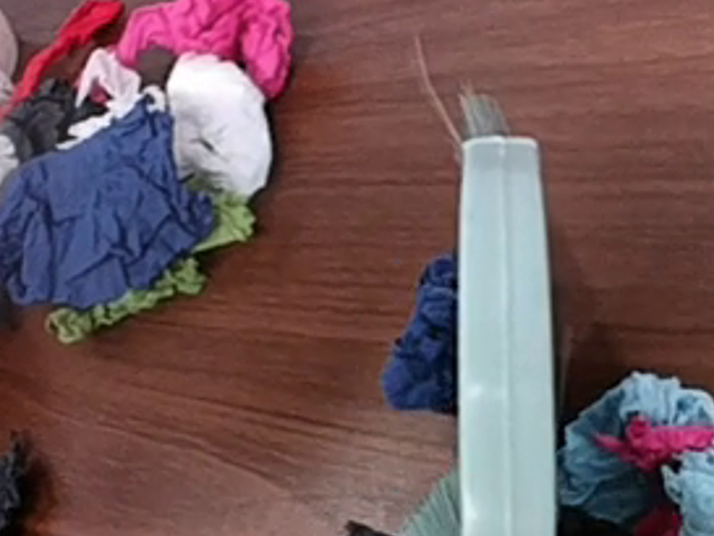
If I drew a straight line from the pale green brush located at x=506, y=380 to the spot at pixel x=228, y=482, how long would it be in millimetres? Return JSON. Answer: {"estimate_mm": 169}
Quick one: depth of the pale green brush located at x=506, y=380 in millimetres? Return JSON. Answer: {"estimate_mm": 89}
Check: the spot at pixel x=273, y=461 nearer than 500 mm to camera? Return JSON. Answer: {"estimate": true}
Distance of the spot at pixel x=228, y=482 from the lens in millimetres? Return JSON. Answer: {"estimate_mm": 243}
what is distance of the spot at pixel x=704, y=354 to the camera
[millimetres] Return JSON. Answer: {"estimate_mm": 185}
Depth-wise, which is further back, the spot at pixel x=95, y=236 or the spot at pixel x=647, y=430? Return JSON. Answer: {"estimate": "spot at pixel x=95, y=236"}
